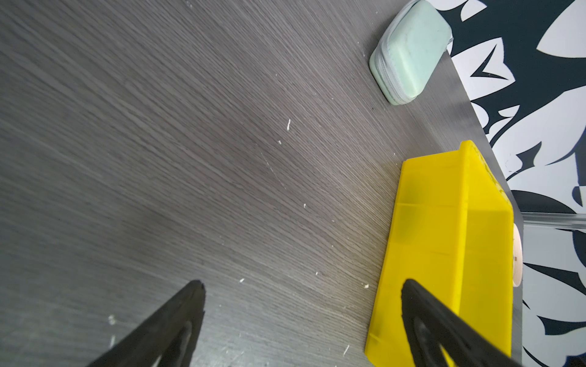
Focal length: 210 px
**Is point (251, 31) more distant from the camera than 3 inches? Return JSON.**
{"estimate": true}

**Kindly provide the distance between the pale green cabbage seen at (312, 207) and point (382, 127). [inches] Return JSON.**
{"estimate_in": null}

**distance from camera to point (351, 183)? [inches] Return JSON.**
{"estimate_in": 8.5}

